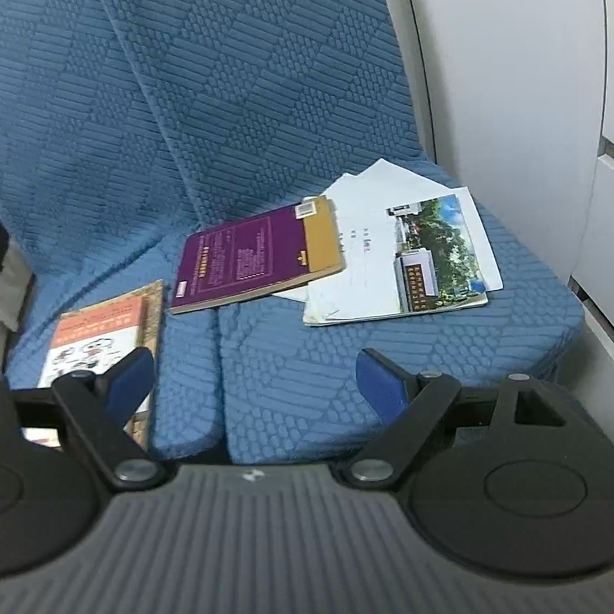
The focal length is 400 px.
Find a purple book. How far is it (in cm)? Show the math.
Location: (280, 249)
Endpoints: (176, 279), (337, 232)
Span in pixels = √((337 - 176)² + (279 - 232)²) = 168 px
True span ≈ 22.1 cm
Distance from the camera = focal length × true span / span in pixels = 400 × 22.1 / 168 = 52.6 cm
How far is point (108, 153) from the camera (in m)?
0.570
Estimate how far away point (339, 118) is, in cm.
54.5
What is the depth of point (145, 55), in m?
0.456
